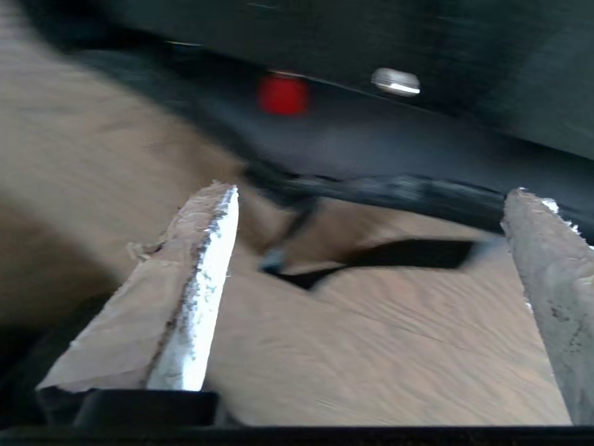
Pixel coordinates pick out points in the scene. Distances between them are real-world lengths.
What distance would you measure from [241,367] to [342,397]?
11.7 centimetres

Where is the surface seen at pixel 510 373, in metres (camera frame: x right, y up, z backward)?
(0.202, -0.143, -0.356)

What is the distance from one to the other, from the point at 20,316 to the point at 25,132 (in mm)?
255

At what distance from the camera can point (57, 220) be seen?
1.372 ft

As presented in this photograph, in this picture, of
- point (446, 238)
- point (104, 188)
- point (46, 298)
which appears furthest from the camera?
point (46, 298)

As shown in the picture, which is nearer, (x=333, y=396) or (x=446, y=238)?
(x=446, y=238)

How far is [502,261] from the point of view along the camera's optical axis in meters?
0.31

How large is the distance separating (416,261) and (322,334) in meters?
0.13

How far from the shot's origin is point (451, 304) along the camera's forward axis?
13.28 inches

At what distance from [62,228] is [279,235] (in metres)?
0.23

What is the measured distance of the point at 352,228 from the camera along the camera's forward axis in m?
0.33

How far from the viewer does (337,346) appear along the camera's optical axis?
0.40 meters

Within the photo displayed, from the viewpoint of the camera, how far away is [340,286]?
1.183ft

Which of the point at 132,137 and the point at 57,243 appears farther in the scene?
the point at 57,243

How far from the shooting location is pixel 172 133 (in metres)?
0.33

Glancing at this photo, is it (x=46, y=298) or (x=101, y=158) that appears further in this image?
(x=46, y=298)

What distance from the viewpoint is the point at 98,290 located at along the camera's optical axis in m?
0.45

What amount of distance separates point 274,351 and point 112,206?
21.4cm

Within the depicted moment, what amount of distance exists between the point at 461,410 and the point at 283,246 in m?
0.26

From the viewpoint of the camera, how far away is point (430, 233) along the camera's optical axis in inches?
12.19

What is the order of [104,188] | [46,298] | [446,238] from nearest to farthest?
[446,238]
[104,188]
[46,298]

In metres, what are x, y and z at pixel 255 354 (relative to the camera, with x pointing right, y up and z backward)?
(-0.044, -0.142, -0.437)

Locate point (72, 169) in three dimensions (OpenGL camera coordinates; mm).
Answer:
(-200, 48, -380)
